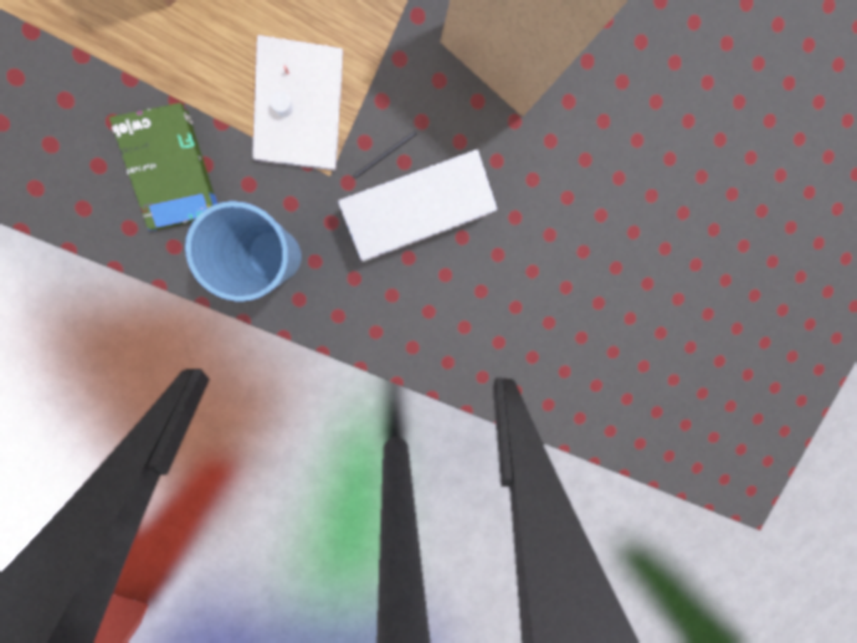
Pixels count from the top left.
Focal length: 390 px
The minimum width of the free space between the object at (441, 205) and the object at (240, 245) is 48 mm.
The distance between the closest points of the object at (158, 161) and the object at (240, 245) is 32 mm.
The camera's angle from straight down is 10°.
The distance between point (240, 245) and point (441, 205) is 181 mm.
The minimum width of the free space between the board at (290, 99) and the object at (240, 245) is 59 mm.
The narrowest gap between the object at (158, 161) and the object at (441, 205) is 112 mm.
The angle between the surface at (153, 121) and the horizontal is 0°.
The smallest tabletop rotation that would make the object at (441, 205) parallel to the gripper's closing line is 22°.
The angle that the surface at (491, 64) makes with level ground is 90°.
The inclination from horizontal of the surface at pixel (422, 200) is 0°.
